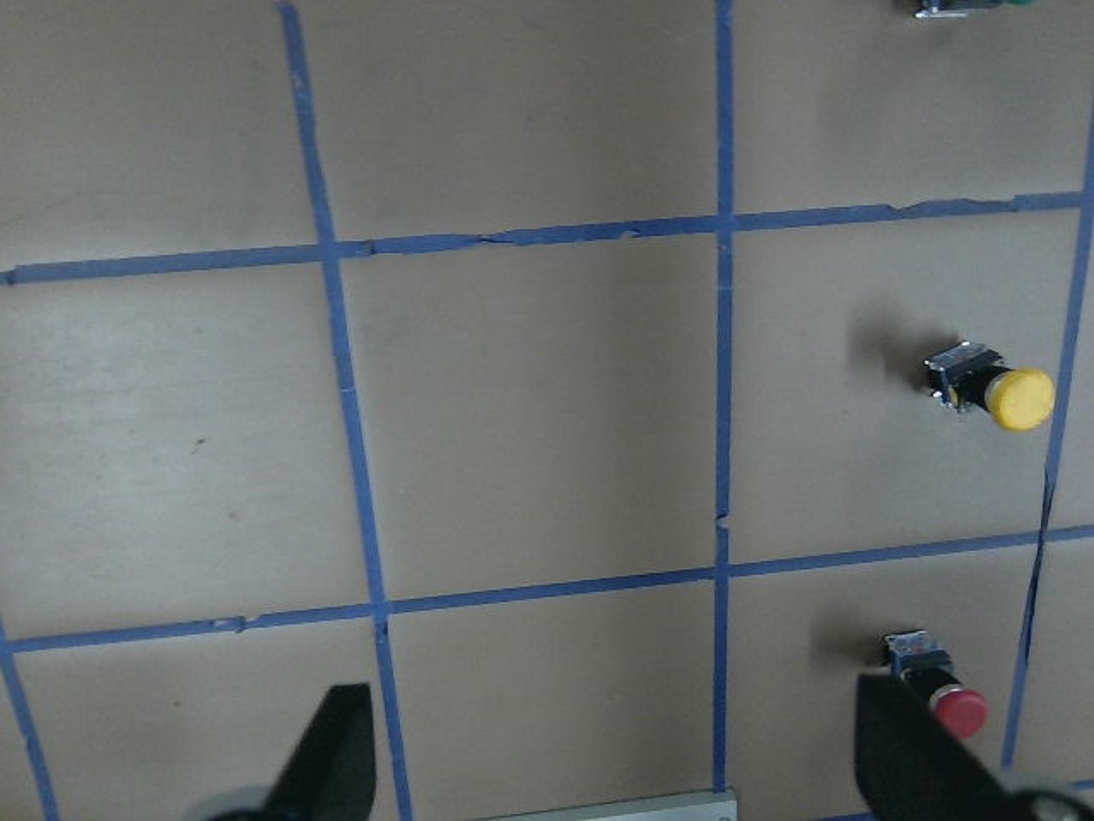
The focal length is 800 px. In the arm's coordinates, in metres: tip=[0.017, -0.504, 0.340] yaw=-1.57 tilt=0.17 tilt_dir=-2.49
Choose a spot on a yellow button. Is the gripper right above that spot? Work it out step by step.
Yellow button: at (1019, 397)
Spot straight below the gripper: (512, 370)
Error right in the image ≈ 0.290 m
Error up in the image ≈ -0.015 m
Image right, in the arm's axes = (cos(yaw), sin(yaw)) = (cos(-1.57), sin(-1.57)) = (0.001, -1.000)
Image up, in the arm's axes = (-sin(yaw), cos(yaw)) = (1.000, 0.001)
Move = error right × image right + error up × image up = 0.290 × (0.001, -1.000) + (-0.015) × (1.000, 0.001) = (-0.015, -0.290) m
New position = tip + move = (0.017, -0.504) + (-0.015, -0.290) = (0.002, -0.794) m
Length of the move = √((-0.015)² + (-0.290)²) = 0.290 m
Lined up (within 0.02 m)? 0.290 ≥ 0.02, so no
